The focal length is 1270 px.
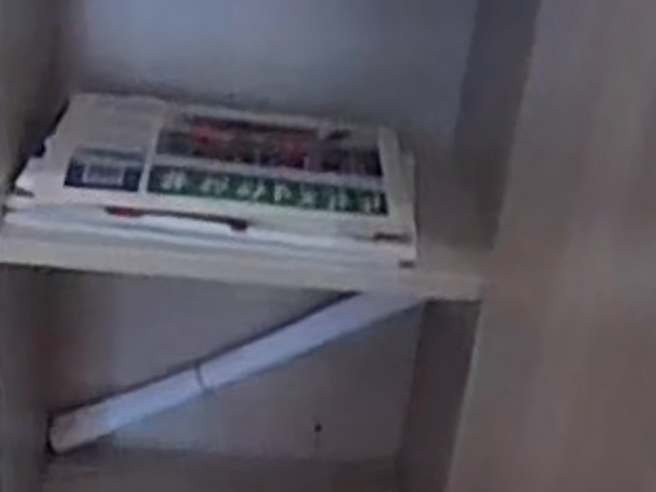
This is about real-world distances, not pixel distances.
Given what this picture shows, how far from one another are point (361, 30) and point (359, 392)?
14.51 inches

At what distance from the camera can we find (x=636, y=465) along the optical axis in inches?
24.18

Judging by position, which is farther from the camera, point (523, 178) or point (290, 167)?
point (290, 167)

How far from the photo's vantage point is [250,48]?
1197 millimetres

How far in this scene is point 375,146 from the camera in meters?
1.051

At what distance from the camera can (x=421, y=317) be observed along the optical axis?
49.18 inches

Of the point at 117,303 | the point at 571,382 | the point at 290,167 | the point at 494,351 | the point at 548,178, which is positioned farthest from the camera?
the point at 117,303

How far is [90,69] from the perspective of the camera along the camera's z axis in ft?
3.934

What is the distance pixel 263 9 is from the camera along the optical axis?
1180 mm

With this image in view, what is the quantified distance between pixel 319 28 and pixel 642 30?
1.810 feet

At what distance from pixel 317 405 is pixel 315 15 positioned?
39.6 cm

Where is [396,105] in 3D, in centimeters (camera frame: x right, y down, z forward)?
(6.2, -12.8, 118.1)

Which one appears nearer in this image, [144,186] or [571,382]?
[571,382]

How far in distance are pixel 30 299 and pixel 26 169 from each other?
0.287 metres

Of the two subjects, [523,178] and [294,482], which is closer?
[523,178]

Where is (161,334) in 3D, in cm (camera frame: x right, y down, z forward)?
(-16.2, 8.6, 122.7)

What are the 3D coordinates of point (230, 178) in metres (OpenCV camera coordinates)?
(-0.074, -0.051, 0.961)

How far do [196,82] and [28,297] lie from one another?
260mm

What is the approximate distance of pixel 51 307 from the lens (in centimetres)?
120.2

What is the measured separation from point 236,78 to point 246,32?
44 millimetres

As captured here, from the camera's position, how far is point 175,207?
92.2 centimetres

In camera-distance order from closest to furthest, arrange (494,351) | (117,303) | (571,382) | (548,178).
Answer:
(571,382) < (548,178) < (494,351) < (117,303)

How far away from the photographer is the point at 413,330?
4.201 feet
